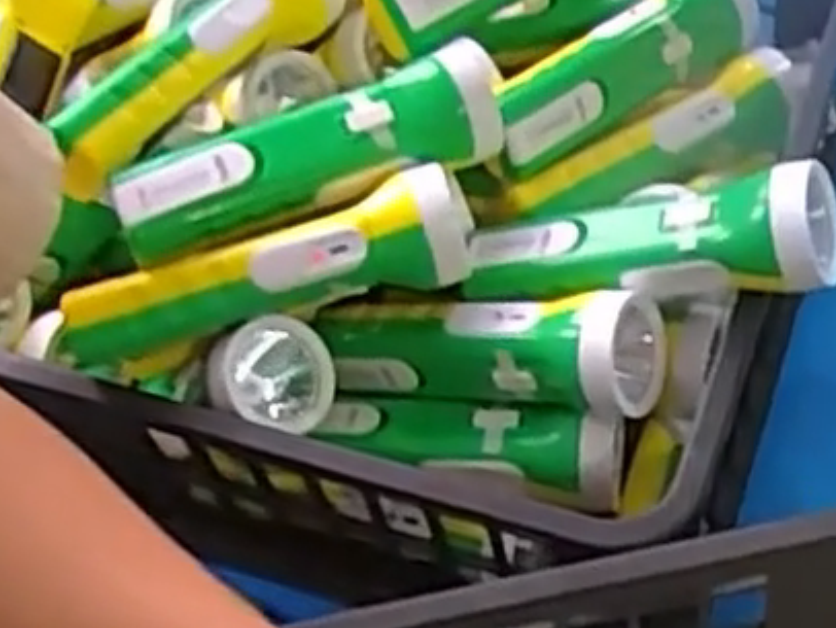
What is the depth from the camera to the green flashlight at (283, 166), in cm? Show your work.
Edges: (118, 231), (502, 86)
Actual size across the view ≈ 18.1 cm
Apparent size = √((502 - 118)² + (231 - 86)²) = 410 px
Focal length ≈ 1380 px
Depth = focal length × actual size / apparent size = 1380 × 18.1 / 410 = 60.9 cm
